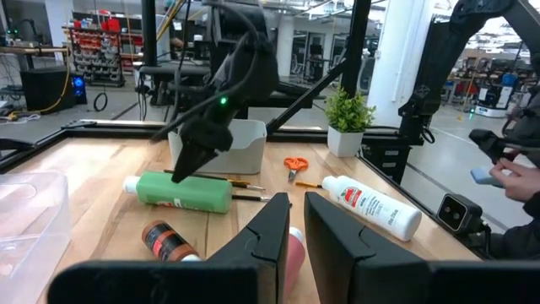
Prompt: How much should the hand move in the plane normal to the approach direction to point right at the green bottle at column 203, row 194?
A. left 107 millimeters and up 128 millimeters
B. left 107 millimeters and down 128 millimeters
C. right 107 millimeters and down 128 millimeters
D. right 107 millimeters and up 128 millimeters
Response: B

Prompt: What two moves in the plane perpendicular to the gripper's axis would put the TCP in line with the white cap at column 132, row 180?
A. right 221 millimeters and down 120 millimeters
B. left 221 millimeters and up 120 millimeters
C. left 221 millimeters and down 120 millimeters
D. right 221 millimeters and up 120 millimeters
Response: C

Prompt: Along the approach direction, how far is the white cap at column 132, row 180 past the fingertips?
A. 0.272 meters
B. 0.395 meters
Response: A

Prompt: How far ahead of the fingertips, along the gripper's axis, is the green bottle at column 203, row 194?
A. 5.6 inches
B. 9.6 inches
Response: B

